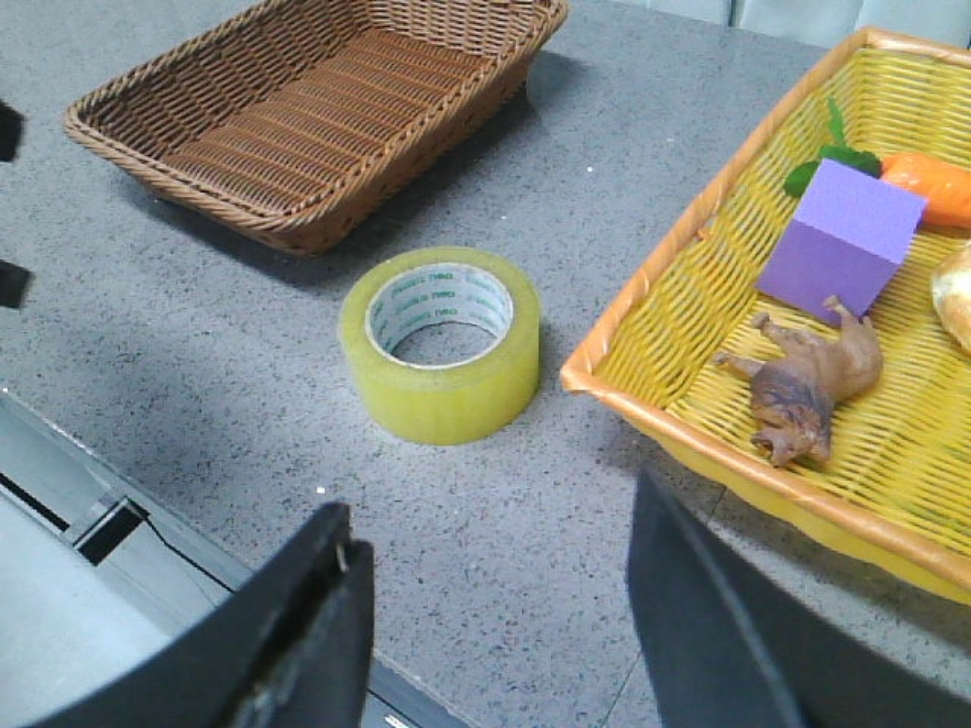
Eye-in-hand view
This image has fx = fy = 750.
<question>Tracing a straight line with your finger from the tape toward the purple block seen at (844, 243), do you move left or right?</question>
<answer>Right</answer>
<question>If the image is covered over from the bottom upward, is the tape hidden before the purple block seen at (844, 243)?</question>
<answer>Yes</answer>
<question>If you push the purple block seen at (844, 243) sideways from its right side, as seen from the camera, does it move away from the gripper or toward the gripper?</question>
<answer>Toward the gripper</answer>
